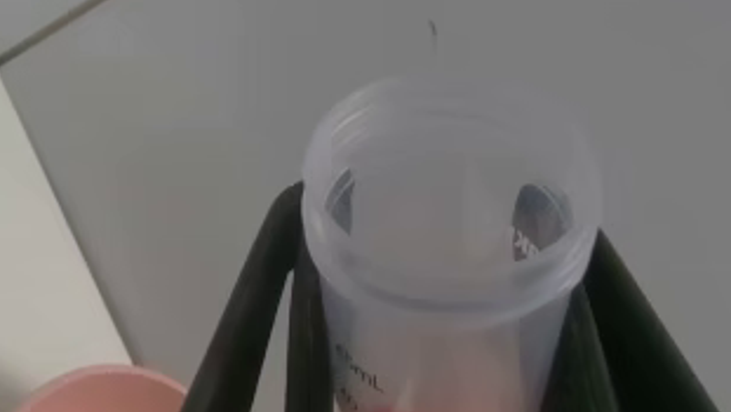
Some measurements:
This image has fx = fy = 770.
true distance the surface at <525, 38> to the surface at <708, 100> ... 7 centimetres.
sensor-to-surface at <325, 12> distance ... 31 centimetres.
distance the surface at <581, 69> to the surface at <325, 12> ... 10 centimetres.
